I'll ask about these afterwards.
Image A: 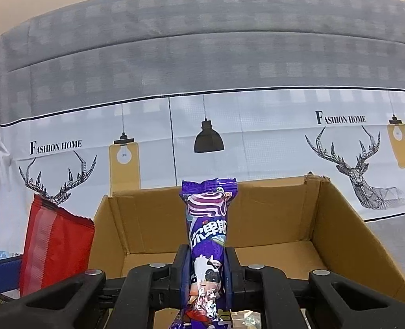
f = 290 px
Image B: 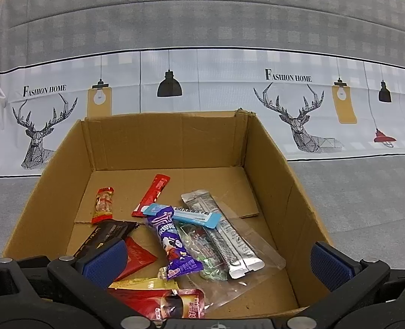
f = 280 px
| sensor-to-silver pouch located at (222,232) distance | 32.5 centimeters. |
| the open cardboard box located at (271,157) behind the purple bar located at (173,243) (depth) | 6.6 centimeters. |
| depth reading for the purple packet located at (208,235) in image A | 13.4 centimeters. |
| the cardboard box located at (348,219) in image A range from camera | 29.7 centimeters. |
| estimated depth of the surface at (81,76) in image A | 58.1 centimeters. |
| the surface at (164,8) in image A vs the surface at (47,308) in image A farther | The surface at (164,8) in image A. |
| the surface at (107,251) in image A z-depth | 33.0 centimeters. |
